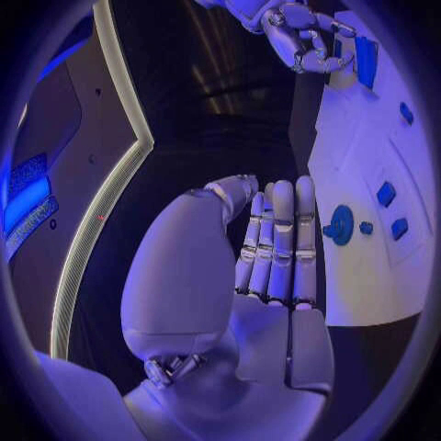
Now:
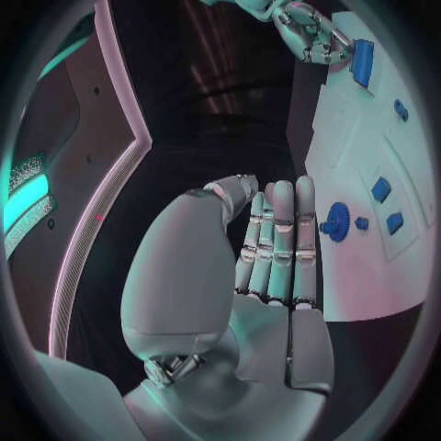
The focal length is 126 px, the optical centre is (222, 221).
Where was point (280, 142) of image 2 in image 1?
[282, 143]
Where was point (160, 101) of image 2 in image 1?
[161, 102]
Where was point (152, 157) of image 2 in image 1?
[153, 158]
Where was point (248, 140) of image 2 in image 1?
[250, 140]
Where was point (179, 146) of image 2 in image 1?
[181, 147]
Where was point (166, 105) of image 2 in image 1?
[168, 105]
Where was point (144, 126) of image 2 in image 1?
[146, 126]
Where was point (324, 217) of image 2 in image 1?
[328, 220]
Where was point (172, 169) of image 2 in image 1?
[174, 170]
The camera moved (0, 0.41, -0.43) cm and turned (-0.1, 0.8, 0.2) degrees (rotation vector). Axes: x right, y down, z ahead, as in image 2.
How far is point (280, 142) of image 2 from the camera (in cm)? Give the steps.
Match in image 1: (282, 143)
Lens distortion: too large to triangulate
Estimated depth: about 97.7 cm
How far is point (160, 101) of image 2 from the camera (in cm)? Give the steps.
Match in image 1: (161, 102)
Lens distortion: too large to triangulate
Estimated depth: about 99.4 cm
